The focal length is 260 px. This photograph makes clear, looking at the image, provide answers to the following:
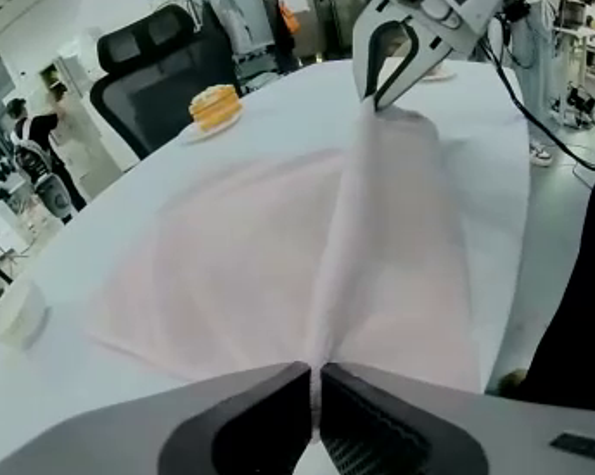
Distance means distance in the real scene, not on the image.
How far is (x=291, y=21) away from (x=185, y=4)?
4.230 feet

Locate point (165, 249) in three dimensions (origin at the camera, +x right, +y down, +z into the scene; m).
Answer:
(-0.155, 0.015, 0.291)

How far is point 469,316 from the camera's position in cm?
15.1

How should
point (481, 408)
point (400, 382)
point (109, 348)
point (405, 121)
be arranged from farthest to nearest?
point (405, 121) → point (109, 348) → point (400, 382) → point (481, 408)

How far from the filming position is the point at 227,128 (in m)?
0.522

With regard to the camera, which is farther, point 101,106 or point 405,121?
point 101,106

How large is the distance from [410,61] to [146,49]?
968 mm

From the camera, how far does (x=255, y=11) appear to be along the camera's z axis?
2.688 m

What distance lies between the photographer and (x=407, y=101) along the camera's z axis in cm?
41.1

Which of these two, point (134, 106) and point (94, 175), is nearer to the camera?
point (134, 106)

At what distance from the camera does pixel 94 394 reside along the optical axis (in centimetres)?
18.4

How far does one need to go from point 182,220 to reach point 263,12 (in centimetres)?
377.0

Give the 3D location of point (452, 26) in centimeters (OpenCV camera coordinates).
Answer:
(13.7, -19.2, 17.2)

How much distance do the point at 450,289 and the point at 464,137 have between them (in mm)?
251

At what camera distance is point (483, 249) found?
184mm

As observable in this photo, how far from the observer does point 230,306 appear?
0.212 metres

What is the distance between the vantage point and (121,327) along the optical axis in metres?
0.230
